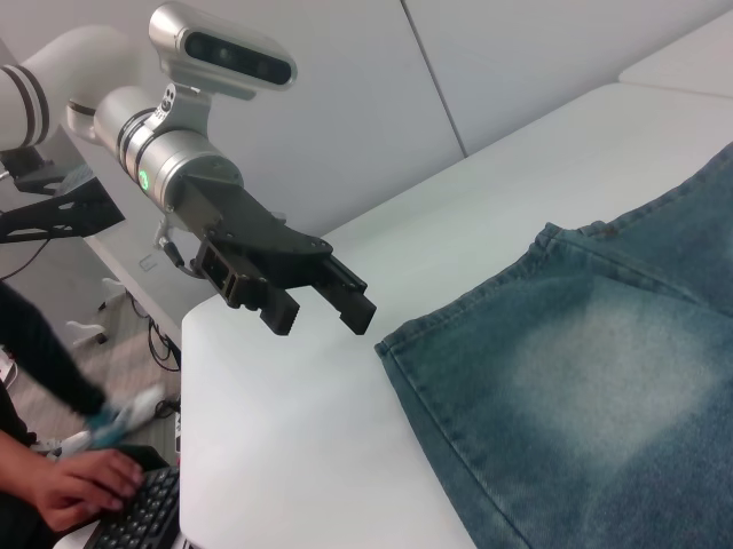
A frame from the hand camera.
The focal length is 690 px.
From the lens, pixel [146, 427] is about 96.4 in away.
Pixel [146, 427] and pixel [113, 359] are 32.8 in apart.
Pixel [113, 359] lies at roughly 125.0 in from the camera.
